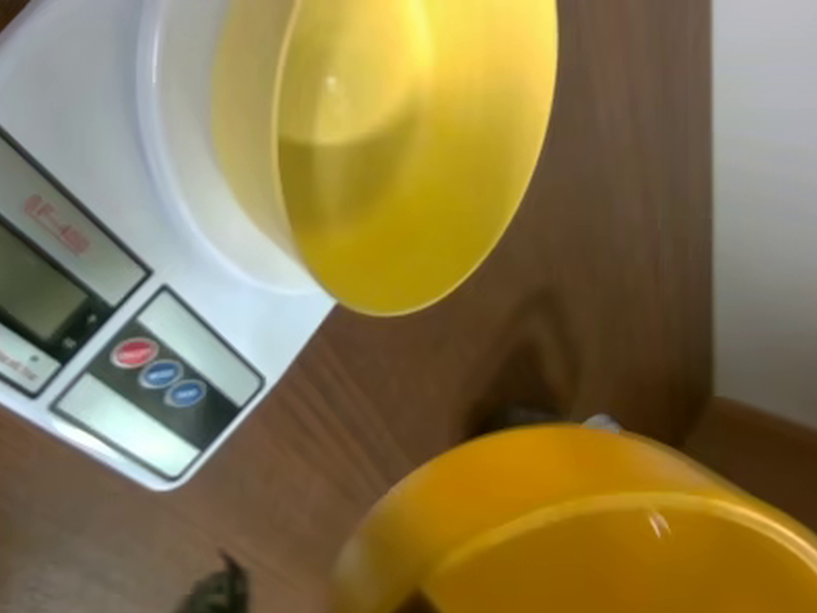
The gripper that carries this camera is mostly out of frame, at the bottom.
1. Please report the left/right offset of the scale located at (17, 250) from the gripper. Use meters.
0.086 to the left
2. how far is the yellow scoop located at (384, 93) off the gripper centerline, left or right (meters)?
0.022 to the right
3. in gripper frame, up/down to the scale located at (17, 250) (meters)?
0.020 up
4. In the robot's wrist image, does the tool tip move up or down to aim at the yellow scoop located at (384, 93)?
up
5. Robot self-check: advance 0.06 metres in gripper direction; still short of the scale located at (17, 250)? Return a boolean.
True
